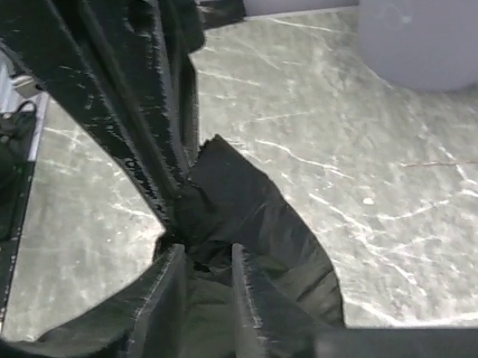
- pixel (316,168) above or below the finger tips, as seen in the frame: above
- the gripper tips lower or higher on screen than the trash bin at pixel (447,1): lower
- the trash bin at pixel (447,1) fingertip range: 18 inches
